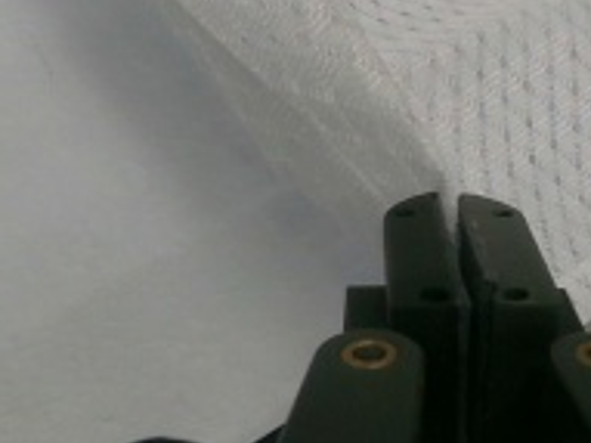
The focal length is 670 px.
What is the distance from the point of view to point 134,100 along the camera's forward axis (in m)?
0.151

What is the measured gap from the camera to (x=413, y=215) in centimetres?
11.1

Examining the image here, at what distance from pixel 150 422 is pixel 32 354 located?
0.079ft

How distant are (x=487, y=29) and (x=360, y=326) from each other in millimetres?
114

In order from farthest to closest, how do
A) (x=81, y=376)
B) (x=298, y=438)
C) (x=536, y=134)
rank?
1. (x=536, y=134)
2. (x=81, y=376)
3. (x=298, y=438)

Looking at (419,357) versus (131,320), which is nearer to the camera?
(419,357)

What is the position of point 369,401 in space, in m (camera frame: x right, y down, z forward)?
(0.008, 0.019, 0.069)

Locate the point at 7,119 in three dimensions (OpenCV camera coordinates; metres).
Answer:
(-0.056, -0.020, 0.146)

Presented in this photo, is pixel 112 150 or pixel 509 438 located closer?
pixel 509 438

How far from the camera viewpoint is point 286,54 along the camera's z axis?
0.141 meters

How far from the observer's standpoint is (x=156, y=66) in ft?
0.509

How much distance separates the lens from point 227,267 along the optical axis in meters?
0.137

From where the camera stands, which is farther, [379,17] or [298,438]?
[379,17]

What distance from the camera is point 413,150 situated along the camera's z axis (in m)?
0.130

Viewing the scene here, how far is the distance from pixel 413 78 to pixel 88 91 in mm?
73

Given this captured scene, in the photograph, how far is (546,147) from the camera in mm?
163

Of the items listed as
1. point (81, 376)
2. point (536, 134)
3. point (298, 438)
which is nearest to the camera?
point (298, 438)

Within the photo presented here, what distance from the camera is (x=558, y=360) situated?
0.237 ft

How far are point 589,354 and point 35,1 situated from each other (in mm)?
138

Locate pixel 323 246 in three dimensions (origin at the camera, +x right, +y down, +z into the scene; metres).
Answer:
(0.006, 0.005, 0.138)

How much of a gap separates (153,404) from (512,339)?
0.071 meters

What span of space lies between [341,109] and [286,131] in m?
0.013

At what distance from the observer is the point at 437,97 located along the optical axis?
6.44 inches
